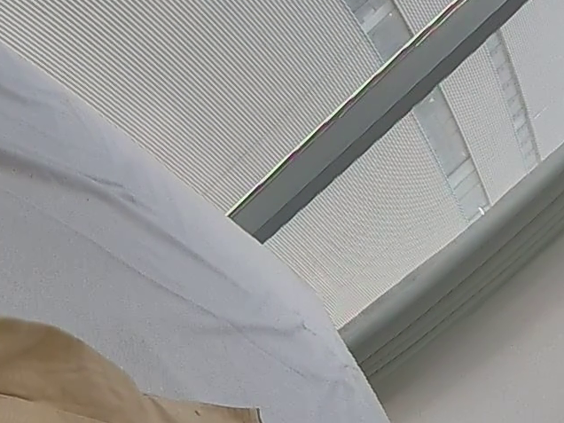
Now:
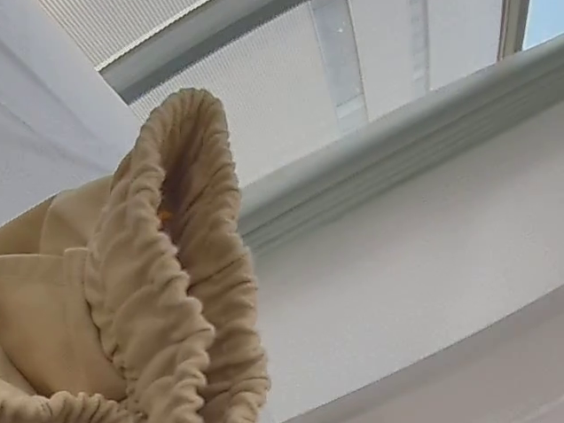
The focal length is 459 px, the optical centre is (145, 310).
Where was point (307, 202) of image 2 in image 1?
[446, 298]
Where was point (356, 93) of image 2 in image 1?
[472, 182]
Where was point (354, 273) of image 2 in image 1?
[506, 359]
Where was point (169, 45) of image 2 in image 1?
[292, 182]
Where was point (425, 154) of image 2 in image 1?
[551, 223]
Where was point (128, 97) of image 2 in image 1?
[263, 237]
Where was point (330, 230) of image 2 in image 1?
[474, 319]
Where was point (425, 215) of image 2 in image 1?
out of view
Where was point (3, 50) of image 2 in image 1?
[171, 240]
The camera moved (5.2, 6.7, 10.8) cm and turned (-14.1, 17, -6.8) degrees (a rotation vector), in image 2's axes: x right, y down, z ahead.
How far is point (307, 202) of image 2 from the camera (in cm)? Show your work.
Match in image 1: (446, 298)
Lens distortion: too large to triangulate
Depth ≈ 186.8 cm
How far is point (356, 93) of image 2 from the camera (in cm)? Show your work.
Match in image 1: (472, 182)
Lens distortion: too large to triangulate
Depth ≈ 154.7 cm
